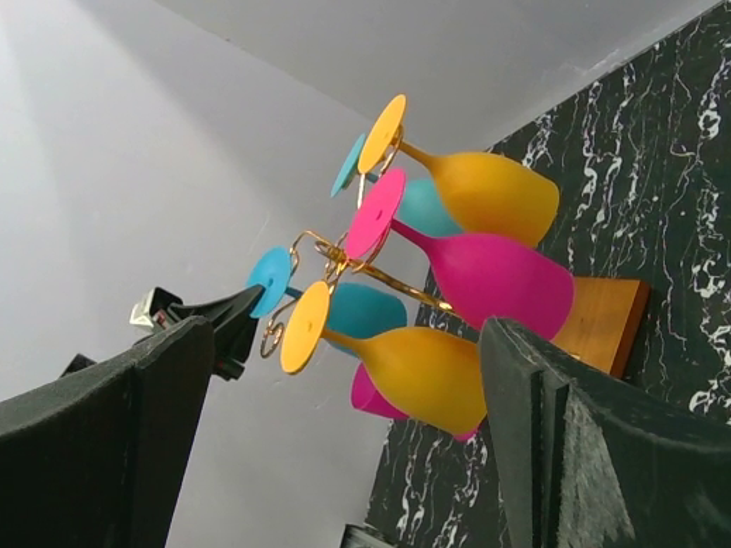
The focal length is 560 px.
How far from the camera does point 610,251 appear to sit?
0.657 metres

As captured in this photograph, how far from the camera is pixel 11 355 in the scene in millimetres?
785

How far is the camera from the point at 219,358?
54.5cm

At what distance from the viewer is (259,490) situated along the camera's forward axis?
0.897 meters

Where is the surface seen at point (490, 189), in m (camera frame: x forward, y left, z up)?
(0.474, -0.108, 0.073)

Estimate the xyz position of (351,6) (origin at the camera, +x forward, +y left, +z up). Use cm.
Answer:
(86.9, 2.2, 42.5)

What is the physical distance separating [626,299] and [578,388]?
0.543m

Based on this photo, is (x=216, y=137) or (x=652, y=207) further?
(x=216, y=137)

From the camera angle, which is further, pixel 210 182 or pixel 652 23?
pixel 210 182

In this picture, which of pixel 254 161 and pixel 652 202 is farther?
pixel 254 161

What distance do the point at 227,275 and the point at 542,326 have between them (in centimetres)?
63.1

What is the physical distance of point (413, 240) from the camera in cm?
41.5

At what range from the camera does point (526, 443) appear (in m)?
0.109

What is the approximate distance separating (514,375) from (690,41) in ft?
2.430

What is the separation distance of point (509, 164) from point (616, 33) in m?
0.439

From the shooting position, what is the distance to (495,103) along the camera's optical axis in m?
0.974

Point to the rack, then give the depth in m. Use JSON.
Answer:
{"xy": [327, 252], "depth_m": 0.502}

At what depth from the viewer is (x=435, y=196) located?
0.555m
